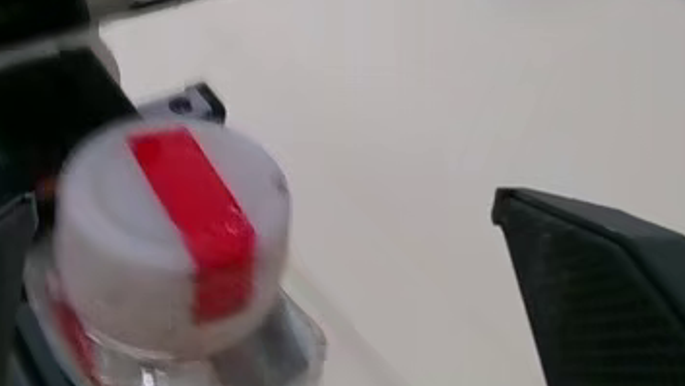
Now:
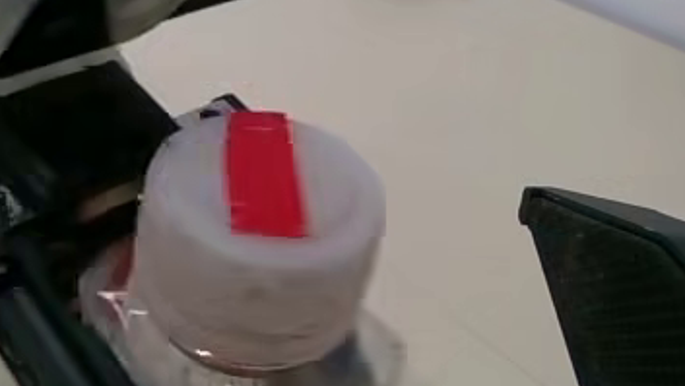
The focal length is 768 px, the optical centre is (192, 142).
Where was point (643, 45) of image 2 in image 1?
out of view
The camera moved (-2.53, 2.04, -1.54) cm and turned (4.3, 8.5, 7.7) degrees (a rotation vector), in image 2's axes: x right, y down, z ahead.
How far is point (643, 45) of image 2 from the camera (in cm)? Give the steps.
Match in image 1: out of view, so can't triangulate
Estimated depth ~ 59.8 cm
